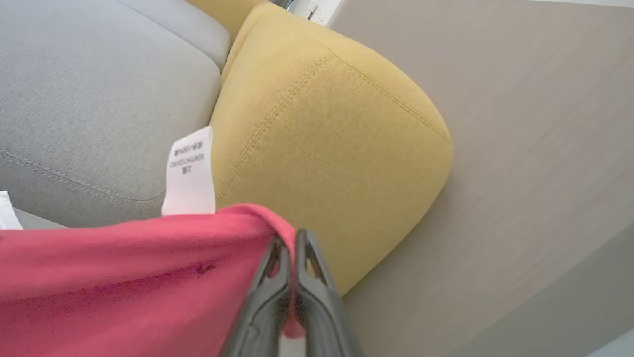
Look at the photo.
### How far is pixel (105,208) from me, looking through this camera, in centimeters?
40.7 centimeters

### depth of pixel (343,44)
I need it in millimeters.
398 millimeters

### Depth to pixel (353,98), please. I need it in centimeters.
36.1 centimeters

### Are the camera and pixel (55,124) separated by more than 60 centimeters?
no

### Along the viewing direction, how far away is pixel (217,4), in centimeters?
230.5 centimeters

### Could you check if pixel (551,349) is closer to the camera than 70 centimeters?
yes

